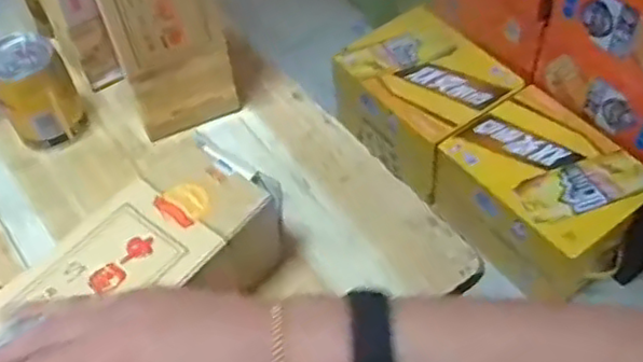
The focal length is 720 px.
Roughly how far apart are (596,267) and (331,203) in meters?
0.671

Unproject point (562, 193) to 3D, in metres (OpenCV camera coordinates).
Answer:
(0.351, 0.018, 1.050)

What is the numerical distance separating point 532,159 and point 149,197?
0.754 meters

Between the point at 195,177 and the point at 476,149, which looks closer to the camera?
the point at 195,177

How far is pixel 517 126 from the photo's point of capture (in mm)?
1150

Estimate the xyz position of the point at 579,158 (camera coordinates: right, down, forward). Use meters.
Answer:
(0.394, -0.034, 1.099)

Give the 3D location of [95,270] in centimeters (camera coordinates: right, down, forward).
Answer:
(-14.9, 5.9, 47.2)

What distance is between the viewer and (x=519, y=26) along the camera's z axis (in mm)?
1149

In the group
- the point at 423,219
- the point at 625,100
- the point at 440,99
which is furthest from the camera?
the point at 440,99

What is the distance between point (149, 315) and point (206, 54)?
11.33 inches

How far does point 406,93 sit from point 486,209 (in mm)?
239

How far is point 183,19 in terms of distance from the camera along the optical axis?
589 mm

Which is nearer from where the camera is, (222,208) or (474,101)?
(222,208)

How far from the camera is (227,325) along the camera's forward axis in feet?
1.298

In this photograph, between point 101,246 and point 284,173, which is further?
point 284,173

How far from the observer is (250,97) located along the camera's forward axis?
2.236 ft

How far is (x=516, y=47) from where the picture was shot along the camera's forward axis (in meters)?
1.177

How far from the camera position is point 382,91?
1211 mm

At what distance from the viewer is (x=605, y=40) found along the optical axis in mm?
1025

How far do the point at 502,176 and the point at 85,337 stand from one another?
0.800 metres

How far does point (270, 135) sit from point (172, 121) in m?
0.092

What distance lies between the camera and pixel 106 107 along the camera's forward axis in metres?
0.698

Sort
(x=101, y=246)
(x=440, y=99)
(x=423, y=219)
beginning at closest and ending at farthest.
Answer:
1. (x=101, y=246)
2. (x=423, y=219)
3. (x=440, y=99)
